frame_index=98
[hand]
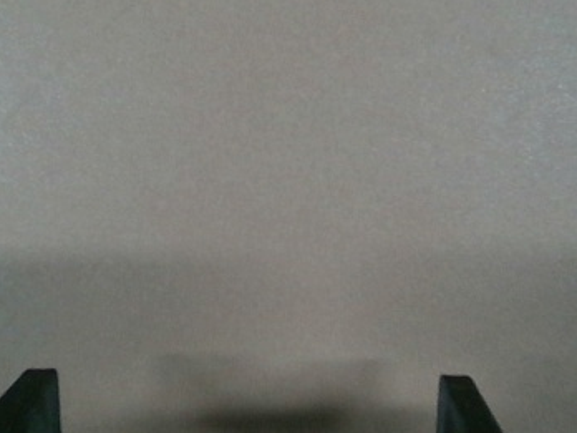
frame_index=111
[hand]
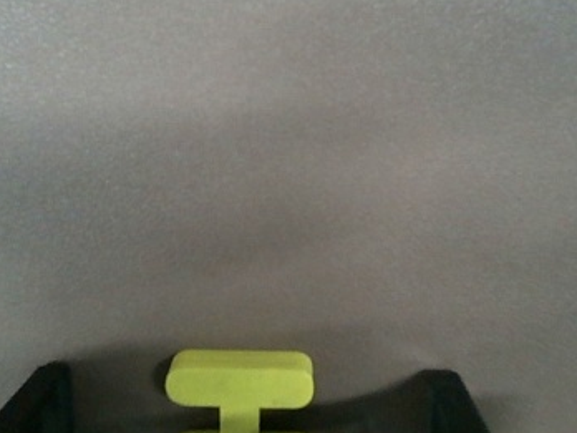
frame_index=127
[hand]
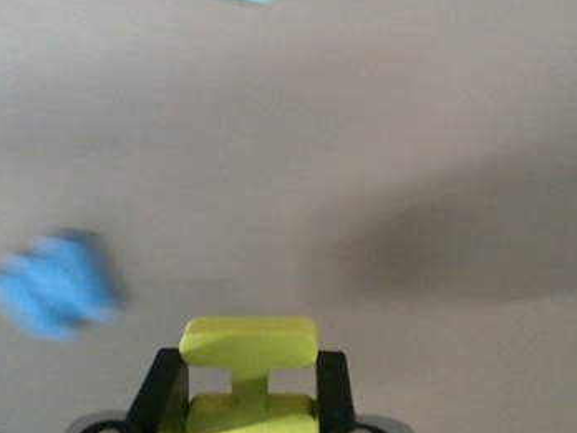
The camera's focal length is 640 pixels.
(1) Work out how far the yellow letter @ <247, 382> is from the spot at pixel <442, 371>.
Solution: about 9.1 centimetres
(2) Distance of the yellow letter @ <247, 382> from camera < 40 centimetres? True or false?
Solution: true
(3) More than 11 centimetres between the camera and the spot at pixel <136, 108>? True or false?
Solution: true
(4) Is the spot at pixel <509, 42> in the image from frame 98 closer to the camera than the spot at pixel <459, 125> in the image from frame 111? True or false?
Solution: false
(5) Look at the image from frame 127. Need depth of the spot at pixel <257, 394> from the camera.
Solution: about 15.2 centimetres
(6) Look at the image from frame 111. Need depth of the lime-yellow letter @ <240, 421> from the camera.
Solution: about 14.0 centimetres
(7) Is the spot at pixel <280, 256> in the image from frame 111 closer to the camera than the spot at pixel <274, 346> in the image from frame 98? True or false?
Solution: true
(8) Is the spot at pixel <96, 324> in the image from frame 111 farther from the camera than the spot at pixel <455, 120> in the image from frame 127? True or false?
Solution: false
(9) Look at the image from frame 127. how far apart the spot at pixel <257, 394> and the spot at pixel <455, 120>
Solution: about 9.4 centimetres
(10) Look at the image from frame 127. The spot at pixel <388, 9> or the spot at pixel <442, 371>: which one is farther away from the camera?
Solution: the spot at pixel <442, 371>
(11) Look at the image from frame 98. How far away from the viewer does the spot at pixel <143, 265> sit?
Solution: about 18.9 centimetres
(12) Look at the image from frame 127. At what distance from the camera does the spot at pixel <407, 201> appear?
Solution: about 19.7 centimetres
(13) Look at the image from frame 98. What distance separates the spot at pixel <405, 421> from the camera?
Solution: about 18.9 centimetres
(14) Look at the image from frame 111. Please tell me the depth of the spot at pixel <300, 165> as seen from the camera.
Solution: about 13.3 centimetres
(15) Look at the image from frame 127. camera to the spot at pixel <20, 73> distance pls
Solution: about 20.4 centimetres
